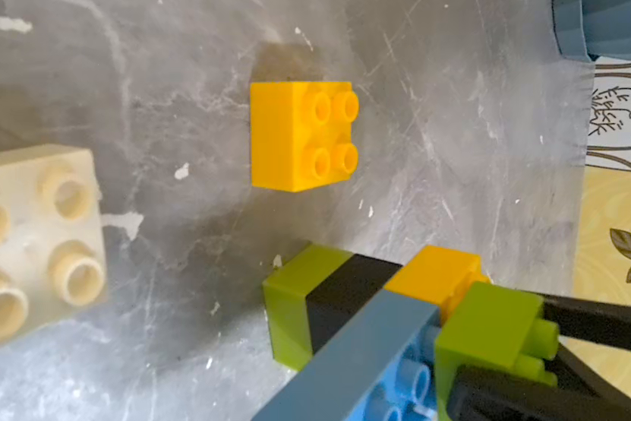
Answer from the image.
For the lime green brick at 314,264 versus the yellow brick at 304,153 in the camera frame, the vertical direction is down.
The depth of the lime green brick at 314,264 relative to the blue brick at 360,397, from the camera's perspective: farther.
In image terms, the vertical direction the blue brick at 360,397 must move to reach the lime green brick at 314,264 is up.
